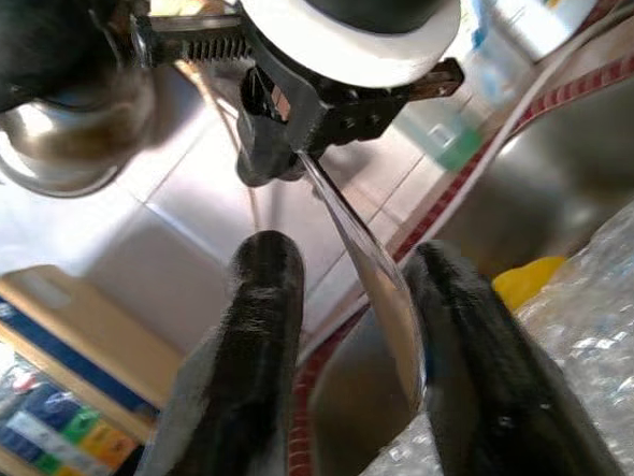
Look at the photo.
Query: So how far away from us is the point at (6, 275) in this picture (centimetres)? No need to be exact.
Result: 40 centimetres
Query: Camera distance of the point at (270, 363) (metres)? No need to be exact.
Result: 0.06 metres
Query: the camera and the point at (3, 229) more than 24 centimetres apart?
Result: yes
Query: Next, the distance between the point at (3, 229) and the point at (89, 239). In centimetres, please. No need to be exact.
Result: 10 centimetres
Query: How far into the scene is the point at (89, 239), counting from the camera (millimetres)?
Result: 550 millimetres
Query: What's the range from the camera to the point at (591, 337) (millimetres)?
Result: 123 millimetres
